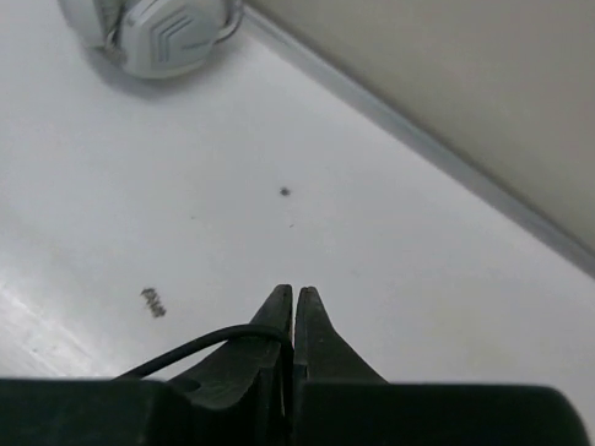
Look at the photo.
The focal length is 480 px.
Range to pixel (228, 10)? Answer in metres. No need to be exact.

Estimated at 0.50 meters.

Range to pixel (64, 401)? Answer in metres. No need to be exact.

Estimated at 0.03 meters.

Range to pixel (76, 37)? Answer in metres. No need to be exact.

Estimated at 0.51 meters.

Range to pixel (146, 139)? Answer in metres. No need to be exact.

Estimated at 0.48 meters.

